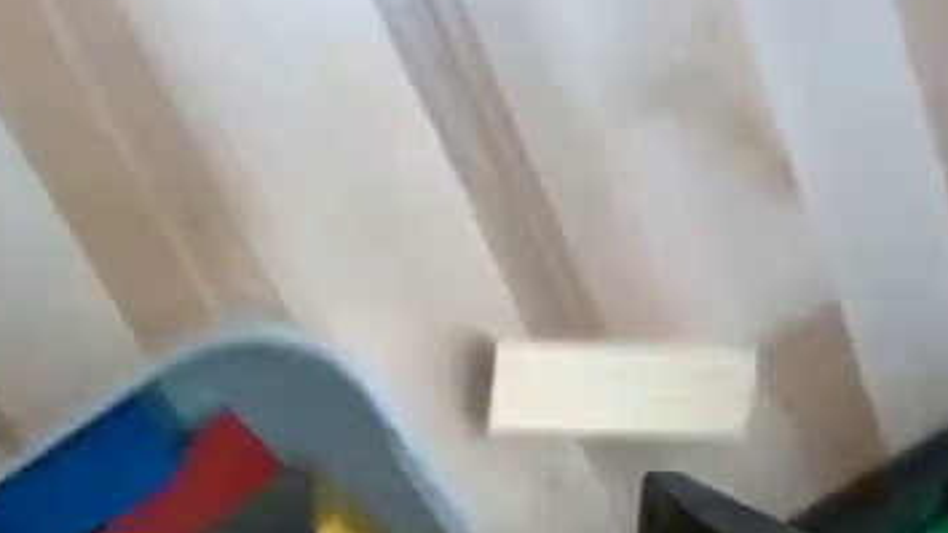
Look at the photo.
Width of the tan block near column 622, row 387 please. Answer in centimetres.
2.4 cm

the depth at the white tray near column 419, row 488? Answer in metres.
0.242 m

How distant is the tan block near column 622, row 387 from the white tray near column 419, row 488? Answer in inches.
2.5 in

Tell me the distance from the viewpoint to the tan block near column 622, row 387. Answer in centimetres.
23.6 cm

